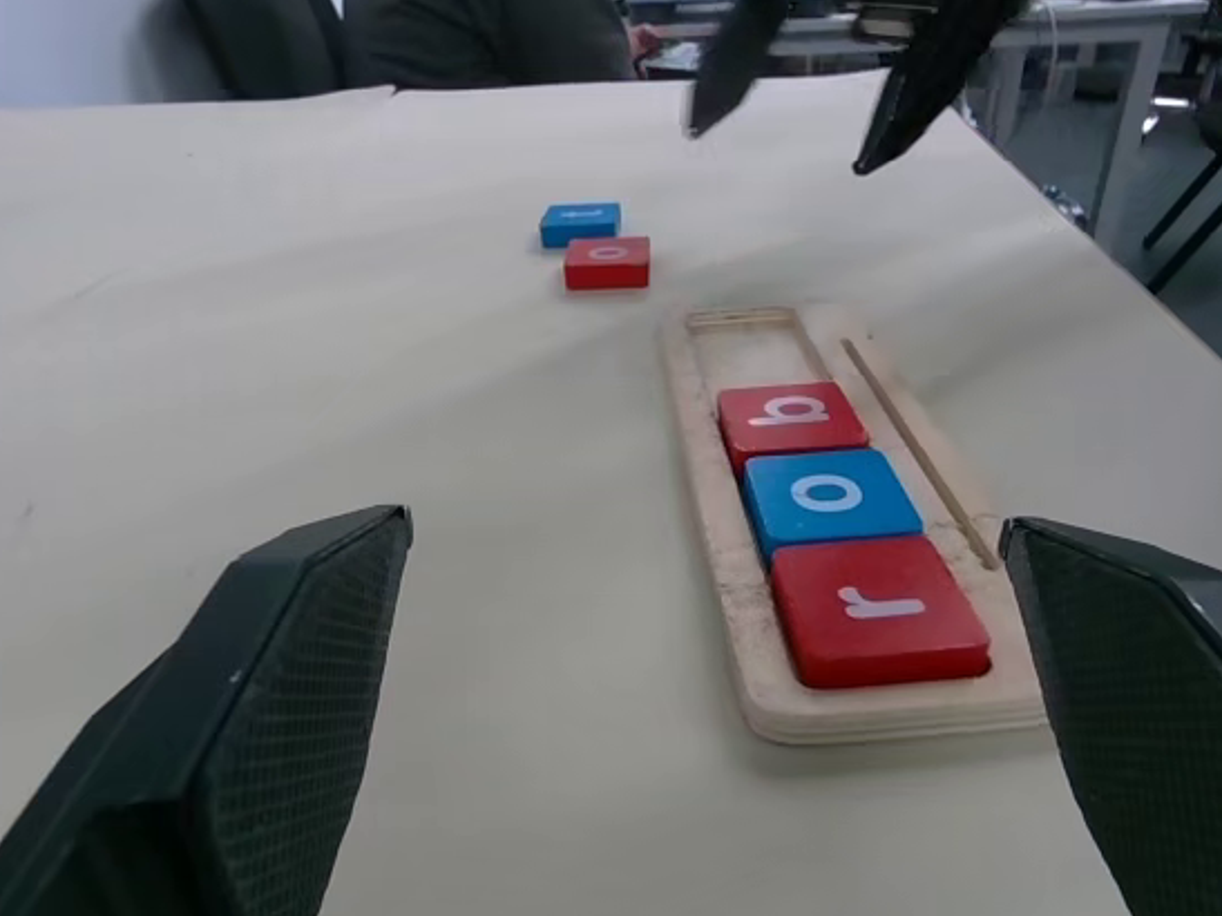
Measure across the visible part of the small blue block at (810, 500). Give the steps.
Real size ≈ 3.3 cm
Edges: (748, 511), (900, 485)
Apparent size = √((900 − 748)² + (511 − 485)²) = 154 px
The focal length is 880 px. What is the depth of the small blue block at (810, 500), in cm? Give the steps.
Distance from the camera = focal length × real size / apparent size = 880 × 3.3 / 154 = 18.9 cm
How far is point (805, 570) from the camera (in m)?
0.165
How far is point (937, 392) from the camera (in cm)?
24.7
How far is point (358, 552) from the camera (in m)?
0.086
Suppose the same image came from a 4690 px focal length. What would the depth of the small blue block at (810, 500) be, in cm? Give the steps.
Distance from the camera = focal length × real size / apparent size = 4690 × 3.3 / 154 = 100.5 cm
